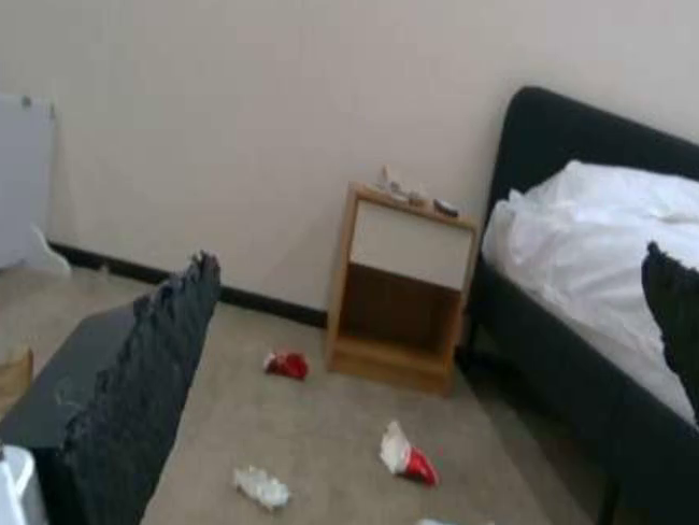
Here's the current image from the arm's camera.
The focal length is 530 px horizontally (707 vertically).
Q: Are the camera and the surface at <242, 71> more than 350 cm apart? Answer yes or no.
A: no
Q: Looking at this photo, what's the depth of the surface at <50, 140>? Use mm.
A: 1846 mm
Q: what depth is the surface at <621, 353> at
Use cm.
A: 103.5 cm
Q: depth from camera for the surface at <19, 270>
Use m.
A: 1.761 m
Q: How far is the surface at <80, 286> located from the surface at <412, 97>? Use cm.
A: 122.5 cm
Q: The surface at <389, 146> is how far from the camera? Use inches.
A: 75.5 in
